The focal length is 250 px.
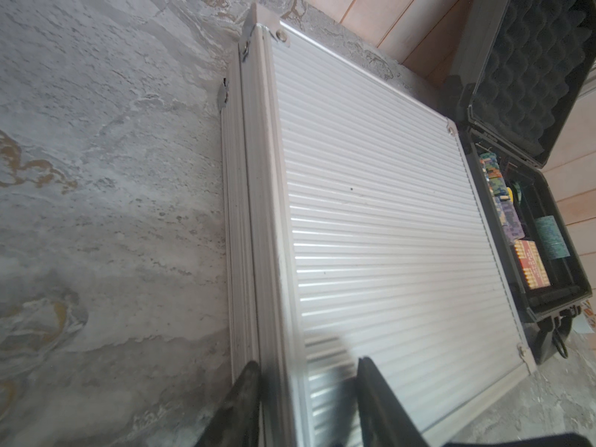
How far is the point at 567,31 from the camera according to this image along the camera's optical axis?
35.3 centimetres

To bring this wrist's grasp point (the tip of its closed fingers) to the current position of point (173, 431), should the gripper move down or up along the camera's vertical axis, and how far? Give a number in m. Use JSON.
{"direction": "down", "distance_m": 0.033}

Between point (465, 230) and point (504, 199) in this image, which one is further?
point (504, 199)

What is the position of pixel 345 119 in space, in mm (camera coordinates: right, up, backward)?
(27, 55, -141)

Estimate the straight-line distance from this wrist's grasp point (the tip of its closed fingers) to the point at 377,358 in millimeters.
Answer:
29

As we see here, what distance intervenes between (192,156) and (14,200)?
0.076 meters

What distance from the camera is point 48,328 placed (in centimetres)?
10.2

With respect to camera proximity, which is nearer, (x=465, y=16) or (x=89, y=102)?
(x=89, y=102)

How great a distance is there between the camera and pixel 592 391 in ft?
1.293

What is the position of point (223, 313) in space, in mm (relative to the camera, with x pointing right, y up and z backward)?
(-40, -45, -136)

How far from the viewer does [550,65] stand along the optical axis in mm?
366

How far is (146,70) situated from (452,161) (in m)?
0.224

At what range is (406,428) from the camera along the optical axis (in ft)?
0.197

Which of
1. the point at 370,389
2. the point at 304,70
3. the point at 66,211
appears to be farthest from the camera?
the point at 304,70

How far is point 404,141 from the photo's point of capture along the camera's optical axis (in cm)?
16.8

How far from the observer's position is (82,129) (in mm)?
130

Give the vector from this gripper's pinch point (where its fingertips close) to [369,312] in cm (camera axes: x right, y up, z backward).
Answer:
(2.6, 1.6, -1.1)

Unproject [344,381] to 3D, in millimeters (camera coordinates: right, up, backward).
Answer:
(17, -54, -89)

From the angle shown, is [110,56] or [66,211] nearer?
[66,211]

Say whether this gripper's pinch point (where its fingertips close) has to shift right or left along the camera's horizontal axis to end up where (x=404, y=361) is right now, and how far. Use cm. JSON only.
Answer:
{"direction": "right", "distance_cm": 4.2}

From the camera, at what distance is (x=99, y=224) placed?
121mm

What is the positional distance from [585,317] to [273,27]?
65.1 cm

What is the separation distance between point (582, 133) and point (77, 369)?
2.842ft

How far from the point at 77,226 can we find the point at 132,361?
6.1 cm

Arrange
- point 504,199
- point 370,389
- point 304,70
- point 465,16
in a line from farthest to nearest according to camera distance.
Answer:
point 465,16
point 504,199
point 304,70
point 370,389

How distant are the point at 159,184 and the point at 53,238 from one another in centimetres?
4.9

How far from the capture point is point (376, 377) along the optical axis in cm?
8.0
